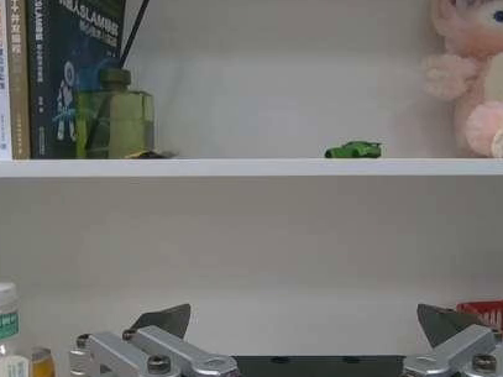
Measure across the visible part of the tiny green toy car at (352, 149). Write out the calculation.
True size ~ 6.9 cm
Edge pixels: (329, 149), (380, 149)
Size in the image = 380 - 329 = 51 px
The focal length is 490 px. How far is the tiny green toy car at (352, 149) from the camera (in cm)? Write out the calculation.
Depth = focal length * true size / size in the image = 490 * 6.9 / 51 = 66.3 cm
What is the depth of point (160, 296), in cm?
77.1
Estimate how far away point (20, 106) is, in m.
0.552
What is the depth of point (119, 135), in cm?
61.9
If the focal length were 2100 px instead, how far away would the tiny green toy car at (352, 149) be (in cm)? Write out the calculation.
Depth = focal length * true size / size in the image = 2100 * 6.9 / 51 = 284.1 cm
